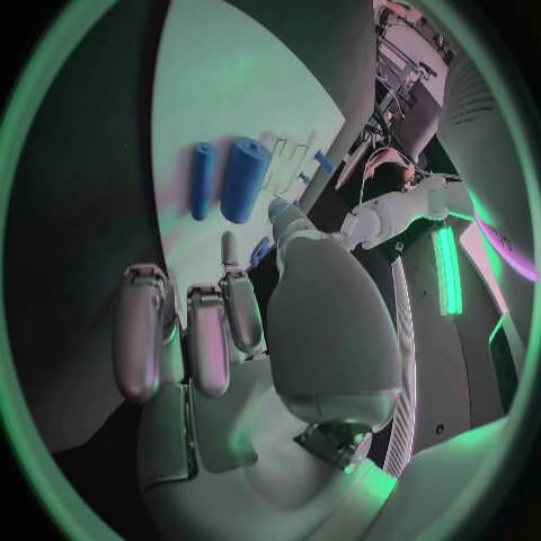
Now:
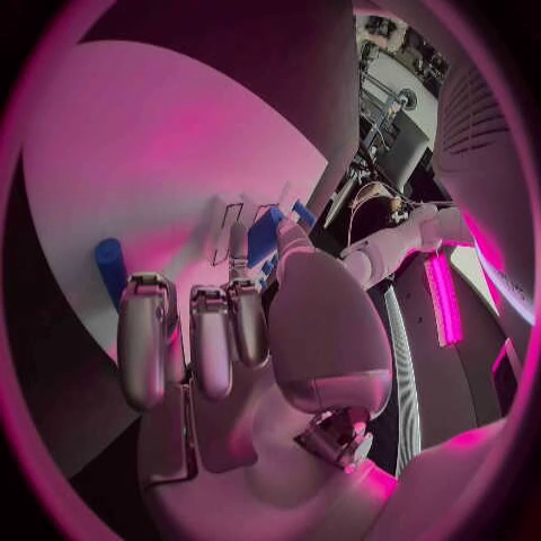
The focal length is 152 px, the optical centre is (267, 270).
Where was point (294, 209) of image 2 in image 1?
[316, 157]
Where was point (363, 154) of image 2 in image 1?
[378, 119]
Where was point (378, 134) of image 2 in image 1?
[394, 100]
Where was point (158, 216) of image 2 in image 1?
[231, 134]
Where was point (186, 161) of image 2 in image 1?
[256, 98]
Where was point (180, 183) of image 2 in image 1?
[249, 113]
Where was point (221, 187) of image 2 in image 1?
[271, 124]
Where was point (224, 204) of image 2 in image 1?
[275, 136]
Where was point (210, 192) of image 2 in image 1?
[264, 125]
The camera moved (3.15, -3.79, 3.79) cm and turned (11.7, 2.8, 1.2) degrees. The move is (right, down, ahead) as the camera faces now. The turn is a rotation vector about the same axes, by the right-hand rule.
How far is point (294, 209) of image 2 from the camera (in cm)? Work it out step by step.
Same point in image 1: (316, 157)
Lens distortion: too large to triangulate
Depth ≈ 25.1 cm
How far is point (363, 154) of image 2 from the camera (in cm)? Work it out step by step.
Same point in image 1: (378, 119)
Lens distortion: too large to triangulate
Depth ≈ 61.1 cm
